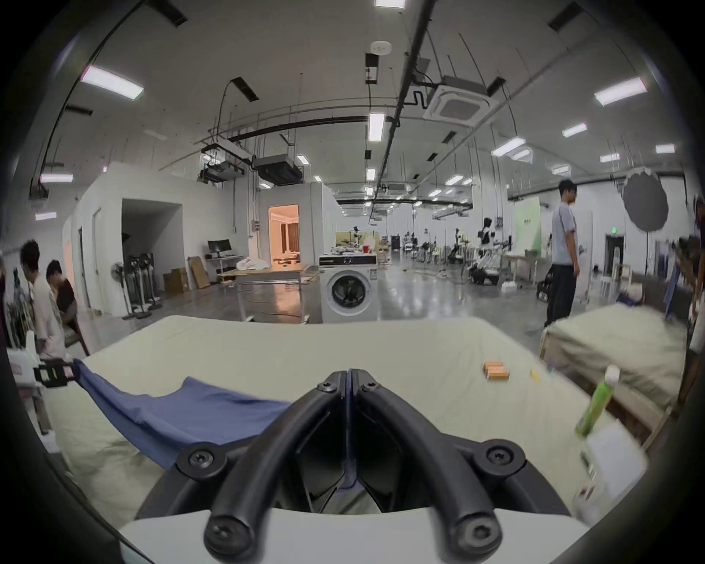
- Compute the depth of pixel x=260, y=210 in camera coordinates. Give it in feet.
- About 22.1 feet.
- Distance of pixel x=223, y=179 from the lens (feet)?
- About 17.8 feet.
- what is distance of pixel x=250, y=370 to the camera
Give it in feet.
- About 2.1 feet.
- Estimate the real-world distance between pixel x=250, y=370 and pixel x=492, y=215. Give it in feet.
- About 24.5 feet.
